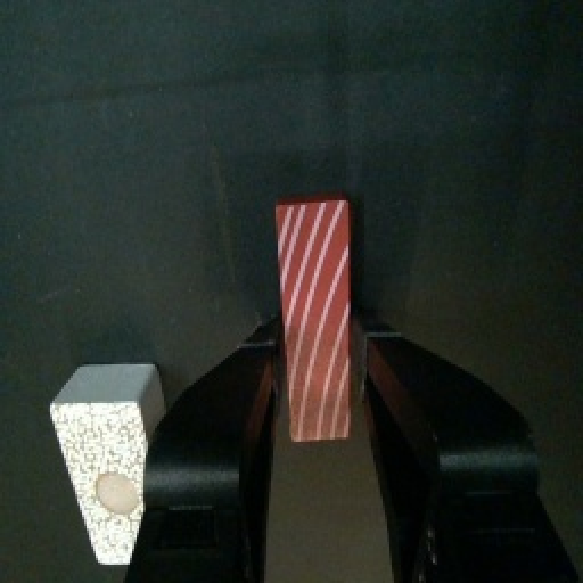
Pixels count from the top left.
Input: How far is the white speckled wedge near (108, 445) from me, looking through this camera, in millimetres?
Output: 136
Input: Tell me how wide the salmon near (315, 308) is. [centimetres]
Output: 2.4
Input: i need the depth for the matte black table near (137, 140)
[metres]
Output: 0.122
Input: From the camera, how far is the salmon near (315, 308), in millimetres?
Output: 127
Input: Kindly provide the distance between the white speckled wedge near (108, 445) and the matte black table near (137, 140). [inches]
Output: 3.4
